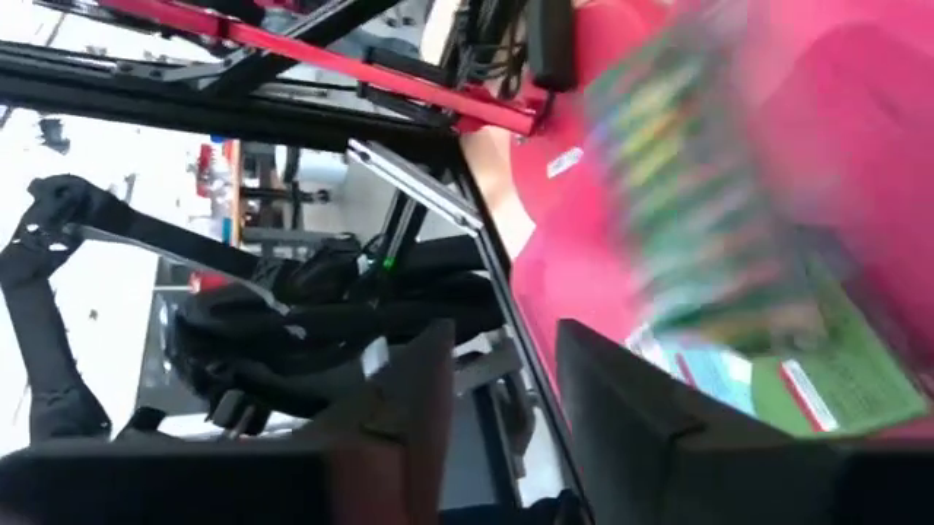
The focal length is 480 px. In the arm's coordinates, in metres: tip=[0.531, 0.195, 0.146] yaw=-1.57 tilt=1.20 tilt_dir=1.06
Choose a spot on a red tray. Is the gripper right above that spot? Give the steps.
Red tray: at (861, 131)
Where the gripper would land: (819, 335)
Error right in the image ≈ 0.003 m
Error up in the image ≈ 0.075 m
Image right, in the arm's axes = (cos(yaw), sin(yaw)) = (cos(-1.57), sin(-1.57)) = (0.001, -1.000)
Image up, in the arm's axes = (-sin(yaw), cos(yaw)) = (1.000, 0.001)
Move = error right · image right + error up · image up = 0.003 · (0.001, -1.000) + 0.075 · (1.000, 0.001) = (0.075, -0.003) m
Target = tip + move = (0.531, 0.195) + (0.075, -0.003) = (0.606, 0.192) m
Length of the move = √(0.075² + (-0.003)²) = 0.075 m
Lined up (within 0.02 m)? 0.075 ≥ 0.02, so no
